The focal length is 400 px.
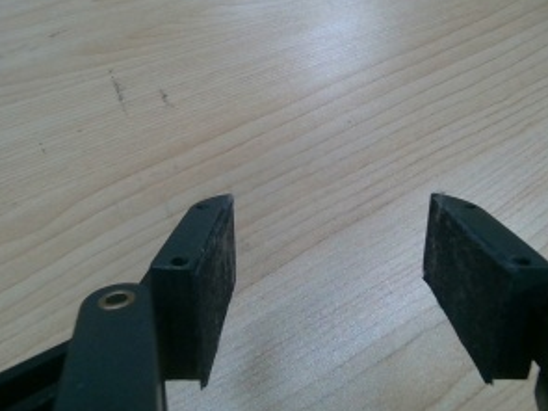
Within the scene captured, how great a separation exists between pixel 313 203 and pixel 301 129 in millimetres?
44

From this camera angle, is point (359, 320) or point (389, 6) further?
point (389, 6)

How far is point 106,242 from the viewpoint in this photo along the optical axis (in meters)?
0.17

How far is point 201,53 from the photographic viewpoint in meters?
0.23

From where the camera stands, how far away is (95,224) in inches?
6.82

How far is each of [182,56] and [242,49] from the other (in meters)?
0.03

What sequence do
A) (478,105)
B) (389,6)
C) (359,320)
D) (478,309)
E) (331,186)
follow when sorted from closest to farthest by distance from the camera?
(478,309) < (359,320) < (331,186) < (478,105) < (389,6)

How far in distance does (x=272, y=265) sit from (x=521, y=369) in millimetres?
96

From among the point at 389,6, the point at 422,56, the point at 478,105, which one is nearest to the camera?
the point at 478,105

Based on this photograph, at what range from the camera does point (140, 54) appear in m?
0.24

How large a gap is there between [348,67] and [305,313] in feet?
0.45

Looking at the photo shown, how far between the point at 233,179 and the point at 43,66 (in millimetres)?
146

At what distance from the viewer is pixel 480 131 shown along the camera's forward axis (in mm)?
186

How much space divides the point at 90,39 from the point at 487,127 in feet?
0.76

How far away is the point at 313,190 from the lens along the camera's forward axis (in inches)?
6.86

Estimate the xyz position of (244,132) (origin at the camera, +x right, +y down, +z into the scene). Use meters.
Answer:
(-0.014, -0.035, 0.196)

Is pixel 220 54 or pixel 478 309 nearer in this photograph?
pixel 478 309

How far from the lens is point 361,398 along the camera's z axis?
0.418 feet

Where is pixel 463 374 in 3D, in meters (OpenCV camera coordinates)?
(0.062, 0.055, 0.129)

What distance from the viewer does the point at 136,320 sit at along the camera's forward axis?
0.06 meters

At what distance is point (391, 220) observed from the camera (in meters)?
0.16

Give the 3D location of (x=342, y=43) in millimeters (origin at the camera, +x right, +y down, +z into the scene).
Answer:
(40, -93, 230)

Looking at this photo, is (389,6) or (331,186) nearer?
(331,186)
